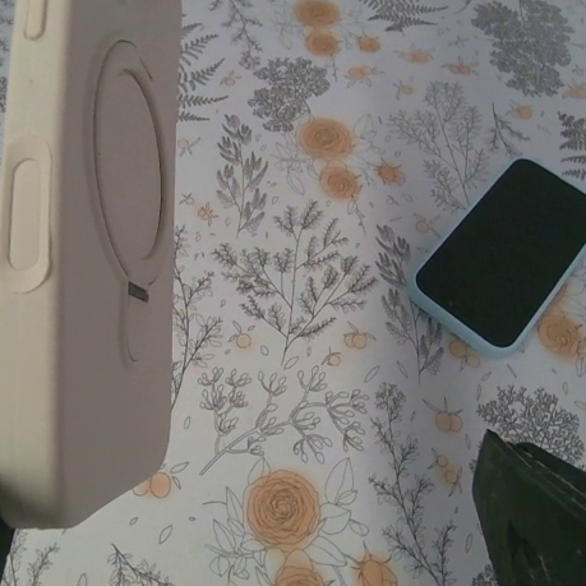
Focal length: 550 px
If the phone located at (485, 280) were nudged away from the picture's centre line, which way would it travel, right or left?
right

Suppose the phone stays put and the gripper edges left from the camera's view. Does the gap between them shrink?
no

